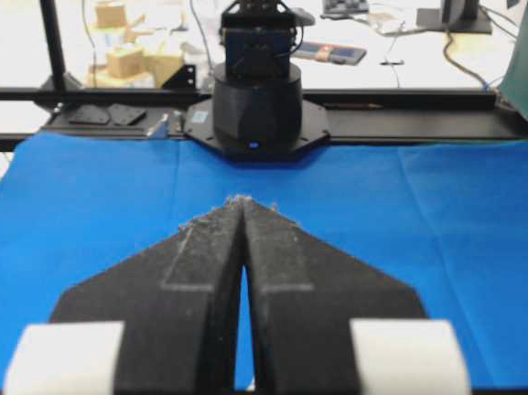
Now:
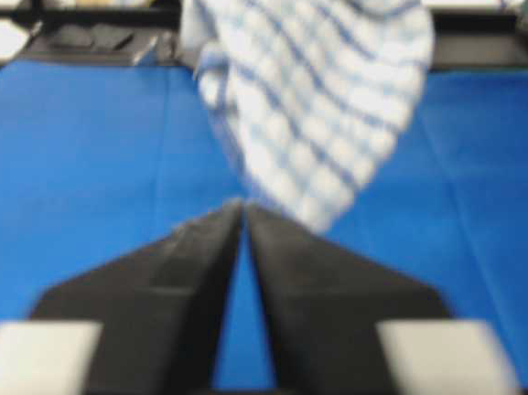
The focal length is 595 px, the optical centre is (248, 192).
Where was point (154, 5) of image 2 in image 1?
[164, 88]
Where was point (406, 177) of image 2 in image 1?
[396, 234]
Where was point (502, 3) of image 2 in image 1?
[484, 85]
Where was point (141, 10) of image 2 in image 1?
[154, 91]
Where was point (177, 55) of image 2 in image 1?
[186, 129]
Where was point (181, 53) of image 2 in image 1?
[190, 128]
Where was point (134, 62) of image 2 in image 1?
[148, 136]
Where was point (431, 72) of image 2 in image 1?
[417, 143]
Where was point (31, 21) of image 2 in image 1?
[53, 102]
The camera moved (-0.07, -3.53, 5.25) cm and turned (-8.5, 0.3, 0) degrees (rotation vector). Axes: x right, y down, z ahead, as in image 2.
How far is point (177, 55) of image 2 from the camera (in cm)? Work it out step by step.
Match in image 1: (186, 129)
Lens distortion: small
Corrected for the turn = (186, 129) rotated by (8.5, -0.3, 0) degrees = (181, 38)
Disparity in y = 38 - 55 = -17 px
Pixels from centre = 38 - 192 = -154 px
Depth = (focal length * move down - pixels from centre * move ahead) / disparity = (595 * (-3.53) - (-154) * 5.25) / (-17) = (-2100.35 - (-808.5)) / (-17) = -1291.85 / (-17) = 76.0 cm
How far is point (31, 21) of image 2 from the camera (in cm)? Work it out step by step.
Match in image 1: (53, 102)
Lens distortion: small
Corrected for the turn = (53, 102) rotated by (8.5, -0.3, 0) degrees = (43, 9)
Disparity in x = 43 - 31 = 12 px
Pixels from centre = 43 - 248 = -205 px
Depth = (focal length * move right - pixels from centre * move ahead) / disparity = (595 * (-0.07) - (-205) * 5.25) / 12 = (-41.65 - (-1076.25)) / 12 = 1034.6 / 12 = 86.2 cm
